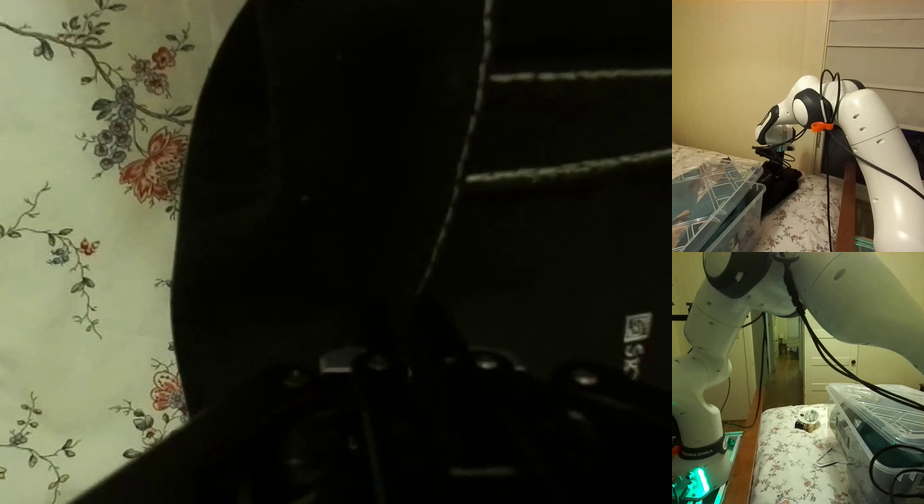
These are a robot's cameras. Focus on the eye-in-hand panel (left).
distance camera to the surface at (61,235):
27.3cm
line length the surface at (136,79) to the surface at (33,252):
9.6cm
sensor-to-surface at (160,244) distance:
27.6cm
